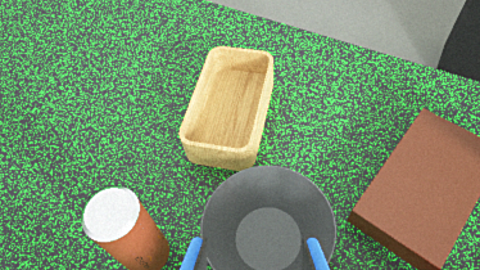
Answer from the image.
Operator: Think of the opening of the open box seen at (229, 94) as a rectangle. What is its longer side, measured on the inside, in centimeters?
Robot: About 17cm.
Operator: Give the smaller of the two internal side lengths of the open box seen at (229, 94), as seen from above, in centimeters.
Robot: About 9cm.
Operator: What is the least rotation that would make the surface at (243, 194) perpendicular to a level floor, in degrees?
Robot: About 38°.
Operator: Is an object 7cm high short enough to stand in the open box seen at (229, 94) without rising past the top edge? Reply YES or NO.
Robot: NO.
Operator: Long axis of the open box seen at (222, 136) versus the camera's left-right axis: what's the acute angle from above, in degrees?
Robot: About 77°.
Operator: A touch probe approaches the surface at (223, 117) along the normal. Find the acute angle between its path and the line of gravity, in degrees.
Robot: About 0°.
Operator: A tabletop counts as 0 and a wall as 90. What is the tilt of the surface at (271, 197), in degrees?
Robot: About 52°.
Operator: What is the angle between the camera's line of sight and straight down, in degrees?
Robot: About 33°.
